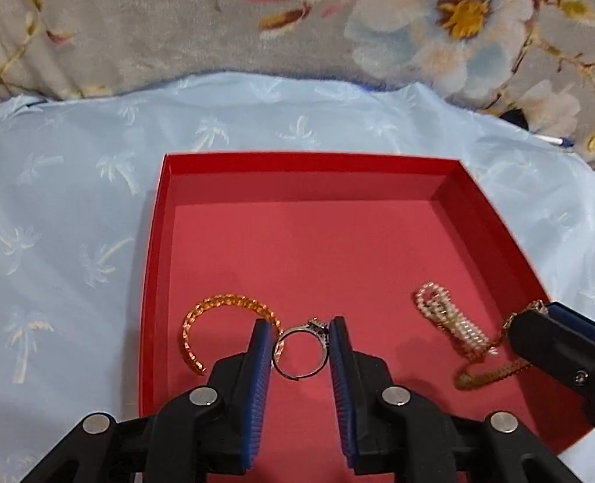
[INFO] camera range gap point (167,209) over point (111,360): 5.0 cm
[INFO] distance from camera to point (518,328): 11.5 cm
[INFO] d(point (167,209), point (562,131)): 55.6 cm
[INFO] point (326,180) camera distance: 27.5 cm
